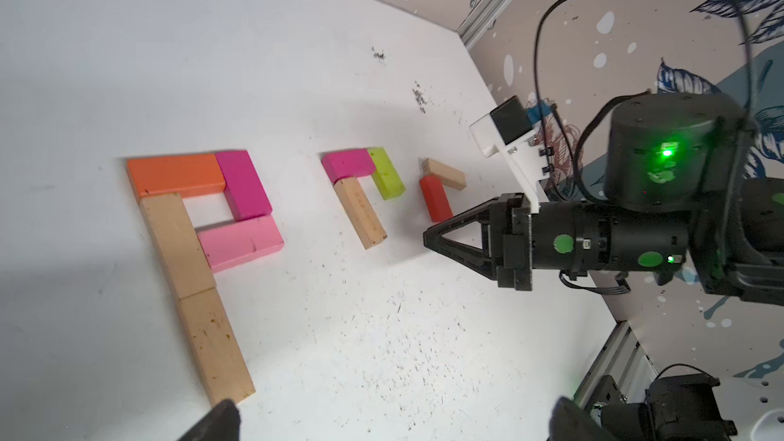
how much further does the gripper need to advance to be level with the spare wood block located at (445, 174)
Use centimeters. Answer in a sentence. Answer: Measured along the approach axis, the fingertips are short of the spare wood block located at (445, 174) by 39.2 centimetres.
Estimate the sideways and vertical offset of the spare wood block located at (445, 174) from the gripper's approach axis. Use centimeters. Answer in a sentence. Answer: To line the gripper up with the spare wood block located at (445, 174) in its own frame, it should move 7.8 centimetres to the right and 5.5 centimetres down.
